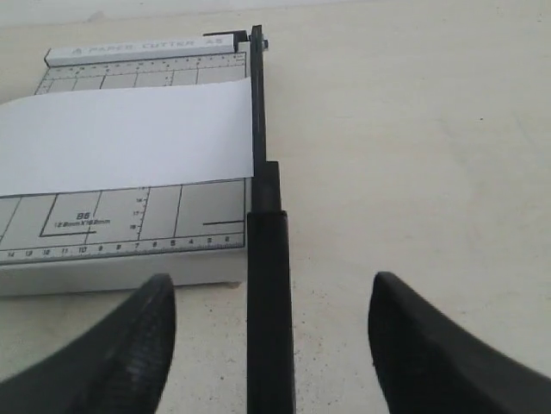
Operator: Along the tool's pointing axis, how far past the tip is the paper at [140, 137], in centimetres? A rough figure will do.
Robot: 18
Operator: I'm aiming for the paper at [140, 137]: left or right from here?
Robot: left
